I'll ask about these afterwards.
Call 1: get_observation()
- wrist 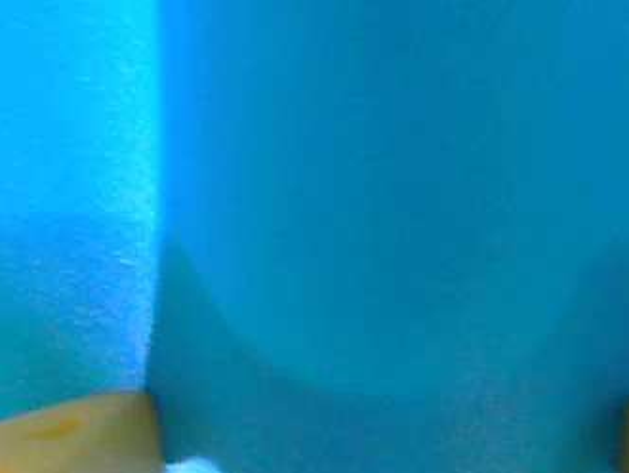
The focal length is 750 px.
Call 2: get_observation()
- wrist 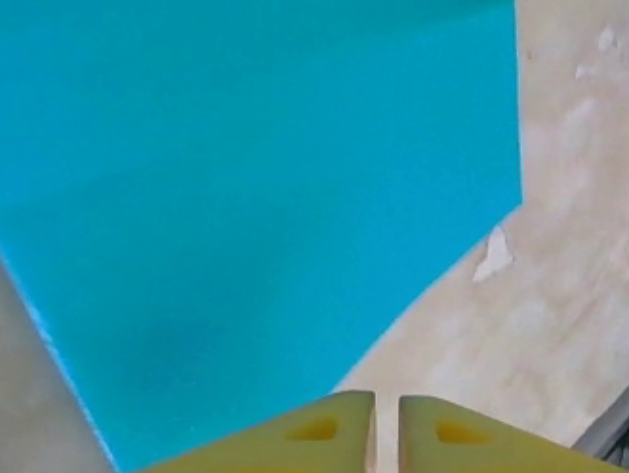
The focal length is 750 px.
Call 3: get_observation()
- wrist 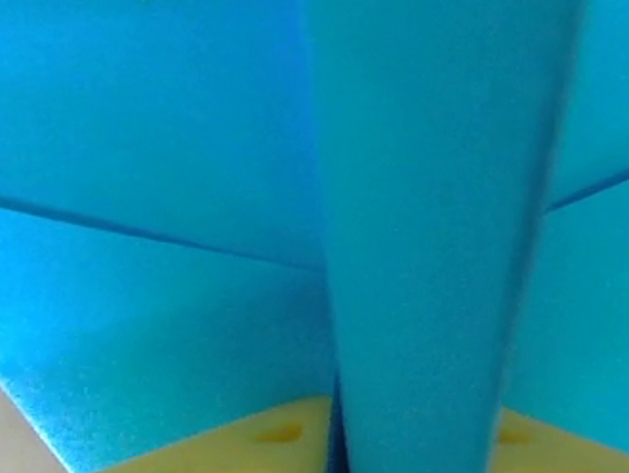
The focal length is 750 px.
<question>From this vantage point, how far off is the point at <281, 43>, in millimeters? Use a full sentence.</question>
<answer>In this image, the depth of the point at <281, 43> is roughly 77 mm.</answer>
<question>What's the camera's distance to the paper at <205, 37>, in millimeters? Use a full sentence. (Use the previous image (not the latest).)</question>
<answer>The camera is separated from the paper at <205, 37> by 92 mm.</answer>
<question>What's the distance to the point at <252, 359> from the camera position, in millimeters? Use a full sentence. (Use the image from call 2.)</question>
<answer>As far as I can tell, the point at <252, 359> is 121 mm from the camera.</answer>
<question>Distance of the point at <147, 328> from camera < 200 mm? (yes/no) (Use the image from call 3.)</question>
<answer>Yes</answer>
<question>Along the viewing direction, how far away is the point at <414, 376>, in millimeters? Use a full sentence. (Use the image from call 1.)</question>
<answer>The distance between the lens and the point at <414, 376> is 91 mm.</answer>
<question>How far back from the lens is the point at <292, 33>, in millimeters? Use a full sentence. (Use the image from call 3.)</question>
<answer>The point at <292, 33> lies at roughly 77 mm from the camera.</answer>
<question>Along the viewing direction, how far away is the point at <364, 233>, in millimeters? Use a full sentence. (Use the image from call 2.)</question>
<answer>As far as I can tell, the point at <364, 233> is 129 mm from the camera.</answer>
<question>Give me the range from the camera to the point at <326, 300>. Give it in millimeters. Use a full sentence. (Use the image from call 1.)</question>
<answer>The point at <326, 300> appears at a camera distance of 87 mm.</answer>
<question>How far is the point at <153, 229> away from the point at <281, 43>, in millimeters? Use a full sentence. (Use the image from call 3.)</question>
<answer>The estimated distance from the point at <281, 43> to the point at <153, 229> is 24 mm.</answer>
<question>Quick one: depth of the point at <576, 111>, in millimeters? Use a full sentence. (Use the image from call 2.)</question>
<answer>The camera sees the point at <576, 111> at a depth of 168 mm.</answer>
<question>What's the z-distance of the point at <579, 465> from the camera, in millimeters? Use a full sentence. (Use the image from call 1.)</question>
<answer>The image puts the point at <579, 465> at a depth of 95 mm.</answer>
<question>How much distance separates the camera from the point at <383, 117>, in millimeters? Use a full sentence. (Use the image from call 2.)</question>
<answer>In camera coordinates, the point at <383, 117> has a depth of 121 mm.</answer>
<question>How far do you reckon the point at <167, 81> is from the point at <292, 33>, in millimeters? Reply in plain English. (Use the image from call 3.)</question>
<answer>Straight-line distance, the point at <167, 81> to the point at <292, 33>: 14 mm.</answer>
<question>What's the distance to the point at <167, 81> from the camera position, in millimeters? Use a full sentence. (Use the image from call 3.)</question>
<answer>The z-distance from the camera to the point at <167, 81> is 78 mm.</answer>
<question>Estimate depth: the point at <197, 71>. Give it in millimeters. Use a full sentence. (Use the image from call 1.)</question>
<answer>From where the picture was taken, the point at <197, 71> is about 77 mm away.</answer>
